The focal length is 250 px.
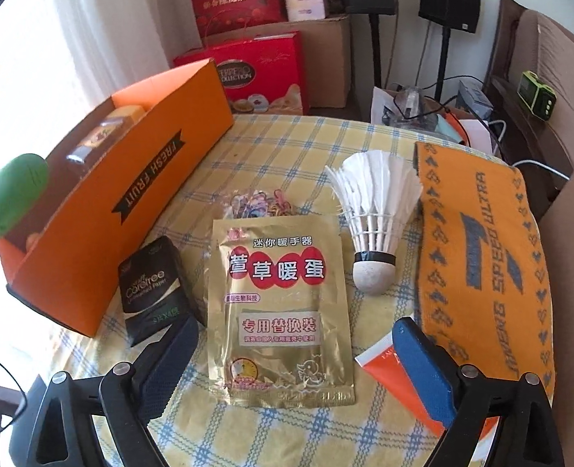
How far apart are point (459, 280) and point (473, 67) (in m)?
0.972

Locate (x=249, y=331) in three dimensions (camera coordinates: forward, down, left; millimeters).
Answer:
(140, 58, 22)

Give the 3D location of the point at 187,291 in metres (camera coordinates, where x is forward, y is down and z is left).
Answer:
(0.156, 0.038, 0.066)

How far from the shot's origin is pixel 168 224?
21.7 cm

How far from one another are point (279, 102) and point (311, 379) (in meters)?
0.605

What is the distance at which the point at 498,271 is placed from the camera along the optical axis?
134 millimetres

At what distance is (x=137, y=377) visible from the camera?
0.202 ft

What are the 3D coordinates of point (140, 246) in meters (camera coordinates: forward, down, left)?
(0.205, 0.011, 0.136)

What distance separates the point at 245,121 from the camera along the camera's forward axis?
0.303 m

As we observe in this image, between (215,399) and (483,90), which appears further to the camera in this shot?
(483,90)

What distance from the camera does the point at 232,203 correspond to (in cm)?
19.6

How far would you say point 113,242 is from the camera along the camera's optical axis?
6.57 inches

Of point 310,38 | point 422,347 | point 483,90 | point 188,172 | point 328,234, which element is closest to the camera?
point 422,347

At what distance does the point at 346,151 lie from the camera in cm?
24.1

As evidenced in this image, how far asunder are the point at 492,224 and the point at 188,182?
0.291 m

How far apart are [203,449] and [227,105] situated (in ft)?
1.097

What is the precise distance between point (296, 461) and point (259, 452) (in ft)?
0.073

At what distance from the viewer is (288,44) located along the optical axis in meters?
0.434

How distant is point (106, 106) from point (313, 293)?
43.9 centimetres

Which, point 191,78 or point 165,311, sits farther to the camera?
point 191,78

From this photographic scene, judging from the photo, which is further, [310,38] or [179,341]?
[310,38]

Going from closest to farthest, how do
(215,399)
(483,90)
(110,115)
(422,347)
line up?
(422,347) → (215,399) → (110,115) → (483,90)

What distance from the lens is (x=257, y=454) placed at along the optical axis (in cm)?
10.3
